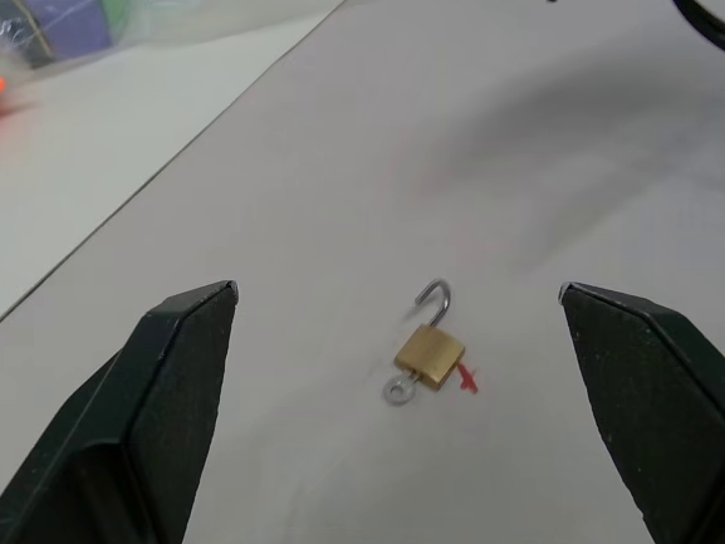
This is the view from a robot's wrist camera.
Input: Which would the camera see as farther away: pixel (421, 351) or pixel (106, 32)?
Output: pixel (106, 32)
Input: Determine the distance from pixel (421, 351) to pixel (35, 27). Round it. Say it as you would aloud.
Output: forty centimetres
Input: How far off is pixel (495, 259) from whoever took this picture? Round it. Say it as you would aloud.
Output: twenty-six centimetres
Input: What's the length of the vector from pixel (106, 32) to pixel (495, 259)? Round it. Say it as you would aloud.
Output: thirty-nine centimetres
